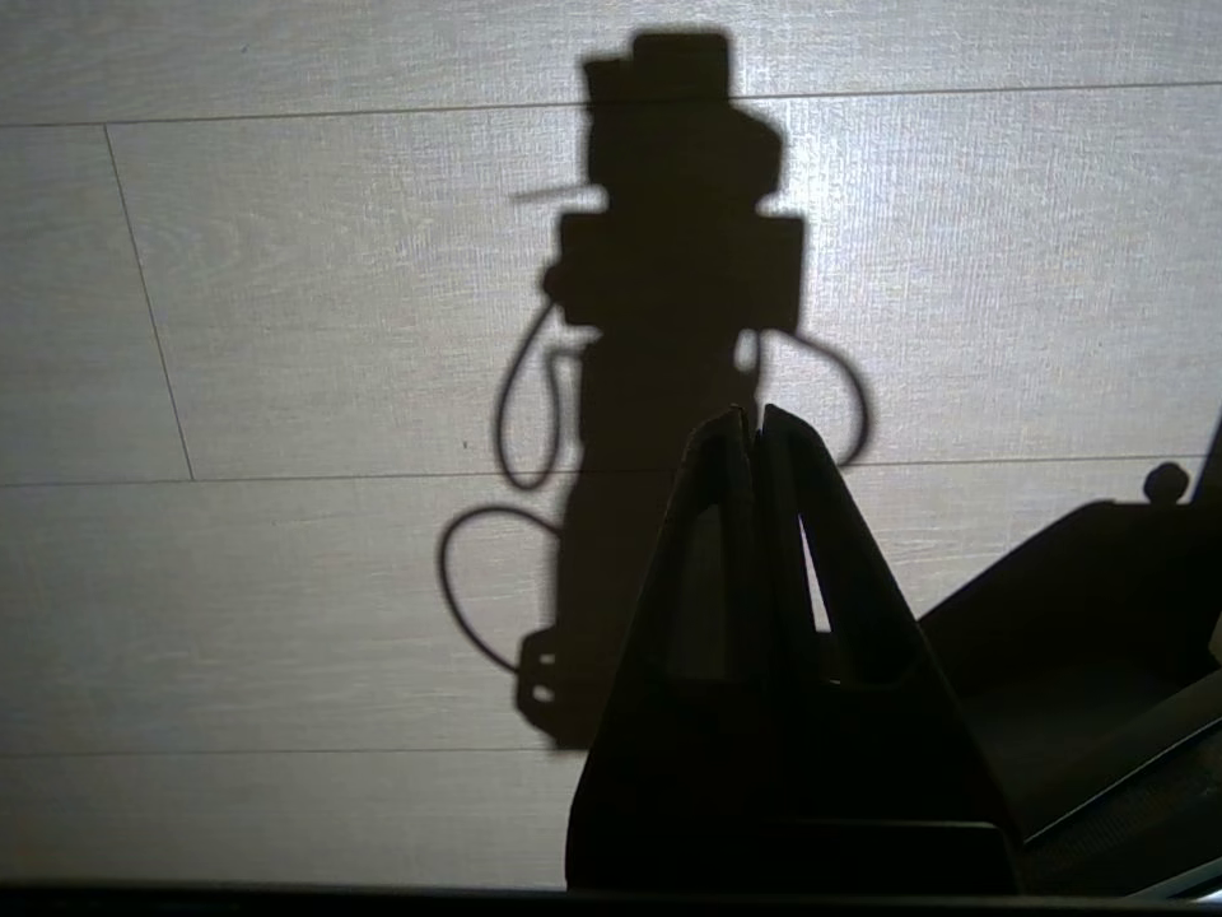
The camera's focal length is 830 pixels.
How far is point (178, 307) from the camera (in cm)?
45.4
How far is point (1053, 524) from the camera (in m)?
0.488
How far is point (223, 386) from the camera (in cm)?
46.9
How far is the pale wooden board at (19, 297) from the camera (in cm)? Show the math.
Real size ≈ 20.0 cm
Opposite edges: (16, 130), (24, 480)
Size in pixels = √((24 − 16)² + (480 − 130)²) = 350 px
Depth = focal length × real size ÷ size in pixels = 830 × 20.0 ÷ 350 = 47.4 cm
